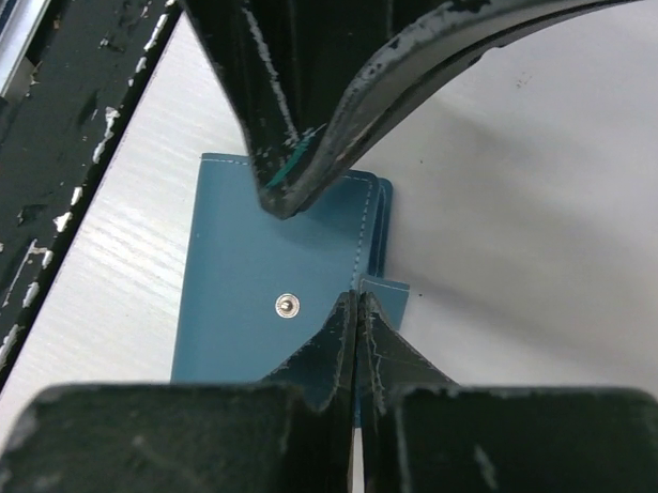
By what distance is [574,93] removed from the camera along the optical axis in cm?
18.8

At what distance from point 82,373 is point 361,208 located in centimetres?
14.0

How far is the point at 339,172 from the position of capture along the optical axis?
0.13 metres

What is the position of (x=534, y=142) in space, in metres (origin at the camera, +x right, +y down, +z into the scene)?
(0.087, -0.044, 0.189)

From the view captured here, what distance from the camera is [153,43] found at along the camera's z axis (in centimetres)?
20.1

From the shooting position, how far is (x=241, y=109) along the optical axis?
0.13 meters

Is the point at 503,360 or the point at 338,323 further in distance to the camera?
the point at 503,360

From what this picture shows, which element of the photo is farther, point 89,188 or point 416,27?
point 89,188

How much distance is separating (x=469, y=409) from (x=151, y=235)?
190 mm

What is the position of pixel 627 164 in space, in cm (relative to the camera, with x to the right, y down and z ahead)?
(12.6, -3.5, 18.6)

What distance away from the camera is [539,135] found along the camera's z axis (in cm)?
18.9

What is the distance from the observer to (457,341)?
0.19 m

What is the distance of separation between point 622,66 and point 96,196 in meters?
0.23

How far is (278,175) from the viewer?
136 millimetres

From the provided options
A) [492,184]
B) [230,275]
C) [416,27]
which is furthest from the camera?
[492,184]

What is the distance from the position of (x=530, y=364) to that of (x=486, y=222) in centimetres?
6.2

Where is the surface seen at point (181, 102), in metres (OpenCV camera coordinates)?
(-0.062, -0.061, 0.201)

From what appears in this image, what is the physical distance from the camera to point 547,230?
188 millimetres

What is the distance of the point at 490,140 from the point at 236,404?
18.3cm

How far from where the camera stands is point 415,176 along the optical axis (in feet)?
0.63

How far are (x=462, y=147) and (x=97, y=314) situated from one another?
170 millimetres

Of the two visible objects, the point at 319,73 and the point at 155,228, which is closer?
the point at 319,73

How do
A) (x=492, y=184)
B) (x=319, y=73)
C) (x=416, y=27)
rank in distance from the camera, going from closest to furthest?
(x=416, y=27), (x=319, y=73), (x=492, y=184)
